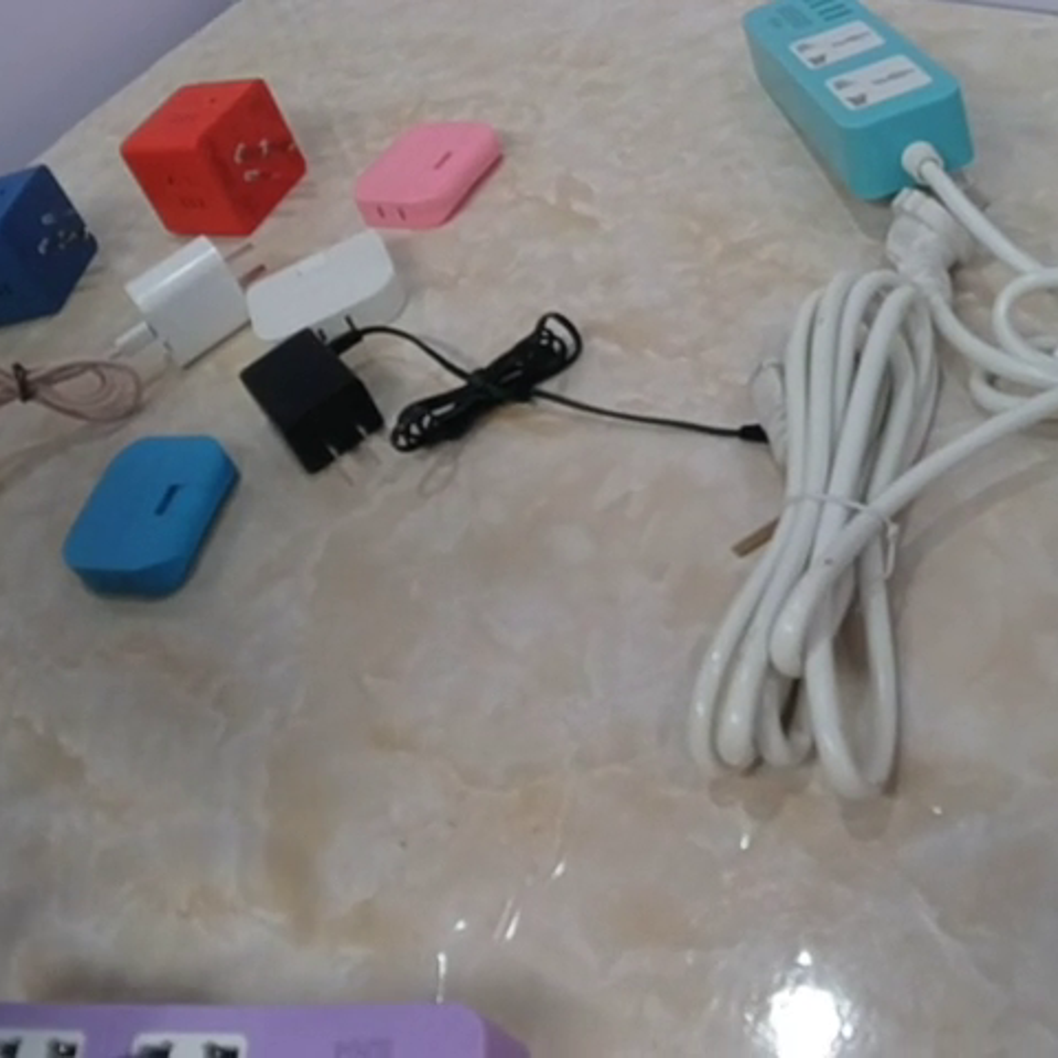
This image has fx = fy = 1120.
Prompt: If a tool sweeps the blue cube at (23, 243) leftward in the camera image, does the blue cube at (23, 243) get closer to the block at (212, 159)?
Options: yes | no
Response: no

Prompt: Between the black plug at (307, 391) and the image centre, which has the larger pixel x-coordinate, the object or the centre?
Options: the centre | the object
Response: the centre

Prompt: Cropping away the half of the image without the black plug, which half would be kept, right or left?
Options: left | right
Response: left

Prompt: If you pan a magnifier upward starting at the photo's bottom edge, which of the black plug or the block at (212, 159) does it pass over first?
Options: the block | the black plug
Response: the black plug

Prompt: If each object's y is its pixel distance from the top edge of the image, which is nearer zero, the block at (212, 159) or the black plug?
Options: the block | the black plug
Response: the block

